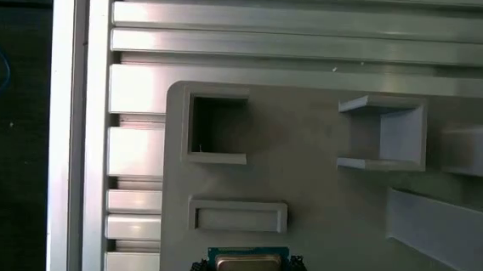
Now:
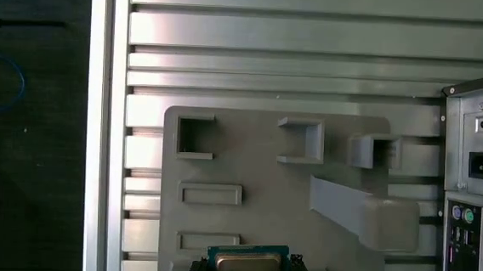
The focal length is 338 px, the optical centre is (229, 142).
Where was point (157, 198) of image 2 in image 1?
[157, 221]
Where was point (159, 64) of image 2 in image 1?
[158, 18]
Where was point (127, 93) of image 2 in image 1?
[110, 63]
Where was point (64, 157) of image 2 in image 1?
hidden
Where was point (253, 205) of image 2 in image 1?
[305, 232]
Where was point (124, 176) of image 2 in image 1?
[107, 187]
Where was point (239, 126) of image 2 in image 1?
[281, 112]
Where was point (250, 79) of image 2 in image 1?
[295, 42]
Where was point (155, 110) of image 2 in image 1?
[153, 88]
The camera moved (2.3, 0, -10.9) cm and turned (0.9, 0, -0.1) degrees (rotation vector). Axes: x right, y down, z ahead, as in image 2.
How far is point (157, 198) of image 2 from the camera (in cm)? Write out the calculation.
Match in image 1: (157, 221)
Lens distortion: small
Without the rotation = (157, 221) rotated by (-0.9, 0, 0.1) degrees = (157, 226)
Disparity in y = 226 − 198 = 28 px
Pixels from centre = 226 − 142 = 84 px
Depth = (focal length × move down − pixels from centre × move ahead) ÷ disparity = (338 × 0 − 84 × (-10.9)) ÷ 28 = (0 − (-915.6)) ÷ 28 = 915.6 ÷ 28 = 32.7 cm
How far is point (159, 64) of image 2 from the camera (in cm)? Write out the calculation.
Match in image 1: (158, 18)
Lens distortion: small
Without the rotation = (158, 18) rotated by (-0.9, 0, 0.1) degrees = (159, 24)
Disparity in y = 24 − 64 = -40 px
Pixels from centre = 24 − 142 = -118 px
Depth = (focal length × move down − pixels from centre × move ahead) ÷ disparity = (338 × 0 − (-118) × (-10.9)) ÷ (-40) = (0 − 1286.2) ÷ (-40) = -1286.2 ÷ (-40) = 32.2 cm
